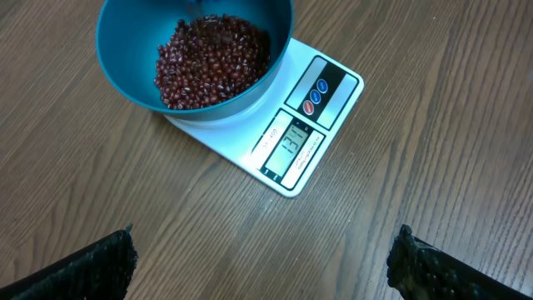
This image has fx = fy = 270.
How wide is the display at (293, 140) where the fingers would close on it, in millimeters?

21 millimeters

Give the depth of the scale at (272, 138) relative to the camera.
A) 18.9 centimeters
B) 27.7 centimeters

B

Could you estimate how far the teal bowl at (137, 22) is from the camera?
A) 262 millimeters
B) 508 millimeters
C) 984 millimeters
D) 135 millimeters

A

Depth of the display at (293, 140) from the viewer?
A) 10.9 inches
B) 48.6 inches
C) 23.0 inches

A

